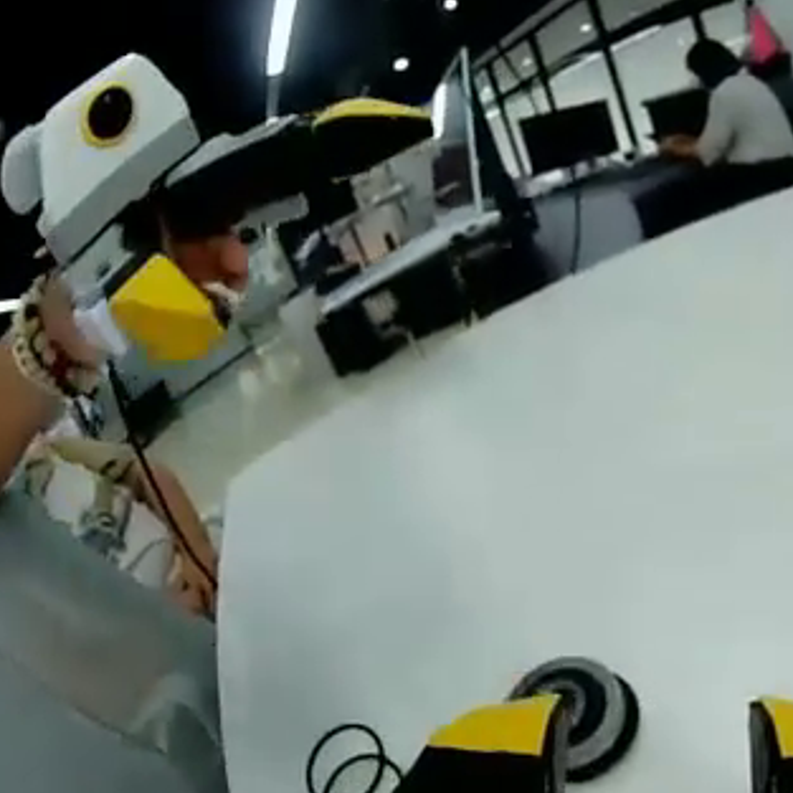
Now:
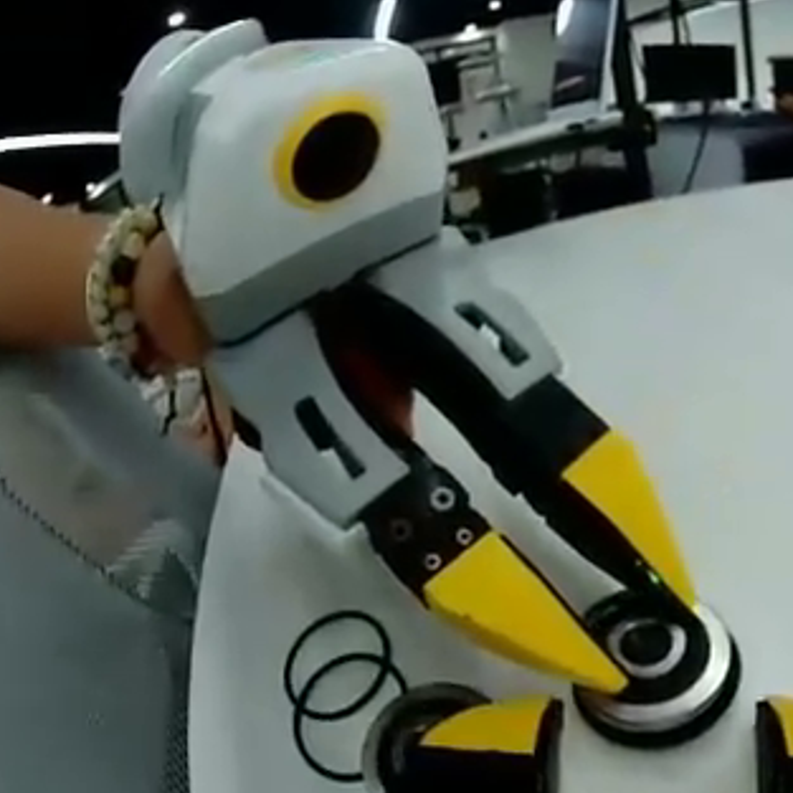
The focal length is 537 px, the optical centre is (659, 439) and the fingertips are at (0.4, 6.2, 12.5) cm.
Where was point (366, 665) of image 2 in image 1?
[367, 762]
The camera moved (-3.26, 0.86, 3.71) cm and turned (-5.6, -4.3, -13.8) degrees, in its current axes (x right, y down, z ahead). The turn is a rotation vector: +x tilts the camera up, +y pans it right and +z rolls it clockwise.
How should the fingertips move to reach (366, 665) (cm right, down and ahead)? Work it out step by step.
In image 1: (367, 762)
Lens distortion: too large to triangulate
Estimated depth ≈ 14.2 cm
Right of the camera ≈ -9.4 cm
Down from the camera ≈ 7.2 cm
From the fingertips = (right, down, depth) - fingertips = (-9.4, 7.2, 14.2) - (0.4, 6.2, 12.5) = (-9.8, 1.0, 1.7) cm
If I closed now, would that point be between the fingertips? no
